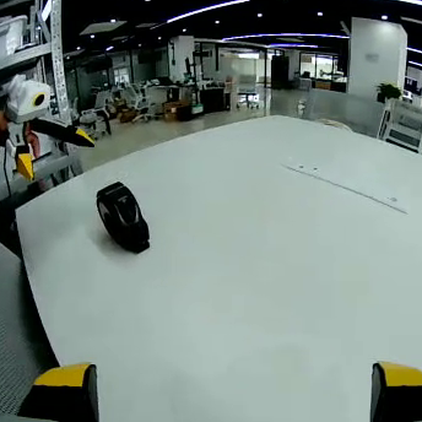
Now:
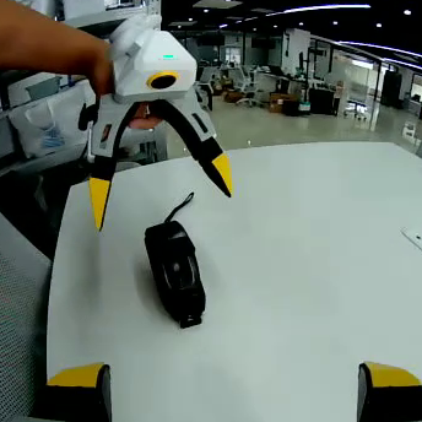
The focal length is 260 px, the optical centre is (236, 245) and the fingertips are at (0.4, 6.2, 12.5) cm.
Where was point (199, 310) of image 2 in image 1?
[146, 238]
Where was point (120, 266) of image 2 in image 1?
[78, 236]
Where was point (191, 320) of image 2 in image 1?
[142, 246]
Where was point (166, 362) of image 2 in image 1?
[128, 283]
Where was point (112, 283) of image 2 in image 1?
[76, 249]
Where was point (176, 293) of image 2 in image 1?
[129, 228]
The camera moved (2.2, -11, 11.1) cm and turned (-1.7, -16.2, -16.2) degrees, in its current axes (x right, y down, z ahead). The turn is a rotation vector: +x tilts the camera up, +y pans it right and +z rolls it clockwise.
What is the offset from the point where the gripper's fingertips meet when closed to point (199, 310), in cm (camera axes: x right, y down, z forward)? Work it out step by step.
Match in image 1: (146, 238)
Lens distortion: small
With the camera's turn undone = (146, 238) rotated by (1.7, 16.2, 16.2) degrees = (228, 217)
Disparity in y = 217 - 310 = -93 px
Pixels from centre = 217 - 245 = -28 px
Depth = (focal length * move down - pixels from centre * move ahead) / disparity = (260 * (-11) - (-28) * 11.1) / (-93) = (-2860 - (-310.8)) / (-93) = -2549.2 / (-93) = 27.4 cm
Right of the camera: about -4.1 cm
Down from the camera: about 7.1 cm
Offset = (right, down, depth) - fingertips = (-4.1, 7.1, 27.4) - (0.4, 6.2, 12.5) = (-4.5, 0.9, 14.9) cm
Is that point where the fingertips would close? no
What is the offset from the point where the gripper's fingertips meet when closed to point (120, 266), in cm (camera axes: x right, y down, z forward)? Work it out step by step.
Match in image 1: (78, 236)
Lens distortion: too large to triangulate
Depth by eye: about 33.0 cm
Right of the camera: about -15.8 cm
Down from the camera: about 2.9 cm
Offset = (right, down, depth) - fingertips = (-15.8, 2.9, 33.0) - (0.4, 6.2, 12.5) = (-16.2, -3.3, 20.5) cm
Is that point where the fingertips would close? no
